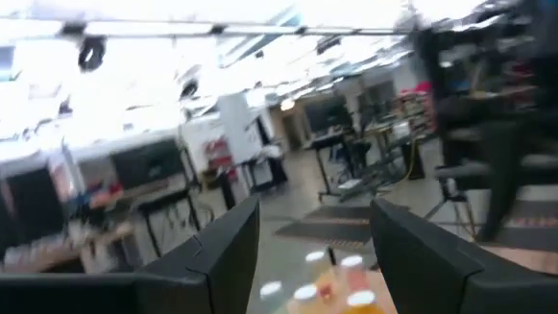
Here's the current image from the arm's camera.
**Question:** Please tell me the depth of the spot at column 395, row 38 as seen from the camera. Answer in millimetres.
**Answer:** 4766

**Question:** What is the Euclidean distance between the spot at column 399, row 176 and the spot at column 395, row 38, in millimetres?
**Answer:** 2154

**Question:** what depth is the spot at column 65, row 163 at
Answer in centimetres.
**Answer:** 361.4

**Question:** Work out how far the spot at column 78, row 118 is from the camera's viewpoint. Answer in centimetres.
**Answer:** 425.2

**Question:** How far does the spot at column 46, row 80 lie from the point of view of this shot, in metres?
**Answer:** 3.925

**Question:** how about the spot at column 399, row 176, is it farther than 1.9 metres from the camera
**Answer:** yep

